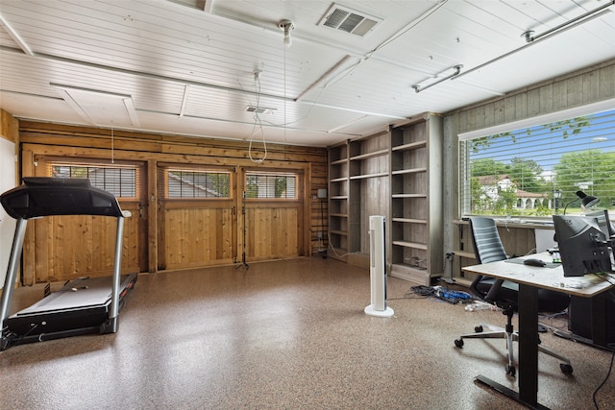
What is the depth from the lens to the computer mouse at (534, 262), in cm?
232.6
